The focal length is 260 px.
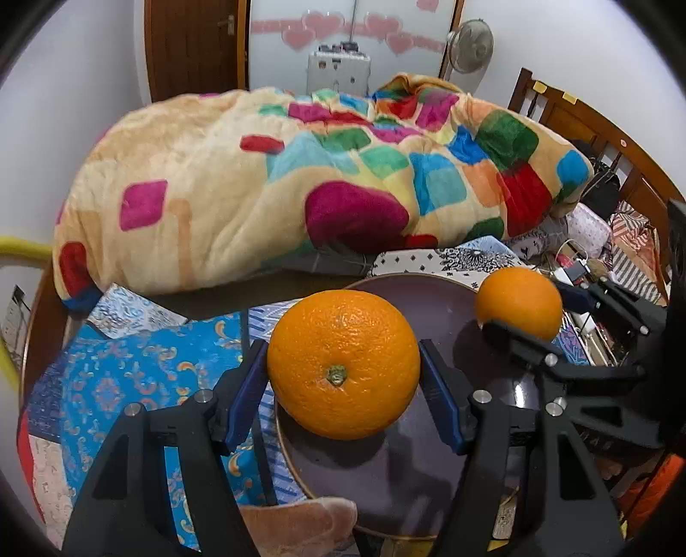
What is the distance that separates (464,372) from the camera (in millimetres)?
171

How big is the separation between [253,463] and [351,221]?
0.280 metres

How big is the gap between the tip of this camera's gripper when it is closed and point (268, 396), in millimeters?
75

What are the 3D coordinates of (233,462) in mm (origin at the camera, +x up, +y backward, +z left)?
(-119, -127, 70)

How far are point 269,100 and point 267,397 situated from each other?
2.488 feet

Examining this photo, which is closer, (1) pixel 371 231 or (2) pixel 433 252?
(2) pixel 433 252

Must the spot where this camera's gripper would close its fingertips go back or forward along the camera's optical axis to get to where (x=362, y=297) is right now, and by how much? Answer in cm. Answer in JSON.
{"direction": "back", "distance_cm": 2.5}

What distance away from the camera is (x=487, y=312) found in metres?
0.138

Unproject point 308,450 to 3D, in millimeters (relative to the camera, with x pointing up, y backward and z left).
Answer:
(-101, -128, 21)

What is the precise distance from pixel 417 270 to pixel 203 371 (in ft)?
0.836

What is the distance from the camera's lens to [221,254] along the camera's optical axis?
12.48 inches

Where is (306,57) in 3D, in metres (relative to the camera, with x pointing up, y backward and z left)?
(1.439, -1.278, 0.244)

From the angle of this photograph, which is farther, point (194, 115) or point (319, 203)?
point (194, 115)

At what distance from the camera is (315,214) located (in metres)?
0.321

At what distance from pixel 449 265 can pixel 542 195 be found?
0.357 m

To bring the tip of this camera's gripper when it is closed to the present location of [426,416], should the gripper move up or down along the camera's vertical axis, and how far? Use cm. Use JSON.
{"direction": "down", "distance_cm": 5.9}

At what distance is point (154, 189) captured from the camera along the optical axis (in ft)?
1.041

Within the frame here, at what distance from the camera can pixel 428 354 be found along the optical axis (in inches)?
3.77

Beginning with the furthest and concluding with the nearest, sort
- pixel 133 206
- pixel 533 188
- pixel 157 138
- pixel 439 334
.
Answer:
1. pixel 533 188
2. pixel 157 138
3. pixel 133 206
4. pixel 439 334

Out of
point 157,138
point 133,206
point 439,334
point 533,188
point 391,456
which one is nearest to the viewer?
point 391,456

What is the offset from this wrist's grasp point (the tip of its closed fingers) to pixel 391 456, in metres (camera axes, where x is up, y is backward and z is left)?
(-0.077, -0.004, -0.030)

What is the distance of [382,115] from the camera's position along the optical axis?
75.0cm

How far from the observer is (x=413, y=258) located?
0.319 m

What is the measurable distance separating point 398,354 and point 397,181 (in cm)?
36.8

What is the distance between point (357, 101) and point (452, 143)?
15.22 inches

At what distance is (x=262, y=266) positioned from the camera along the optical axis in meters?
0.337

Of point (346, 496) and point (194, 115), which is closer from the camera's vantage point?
point (346, 496)
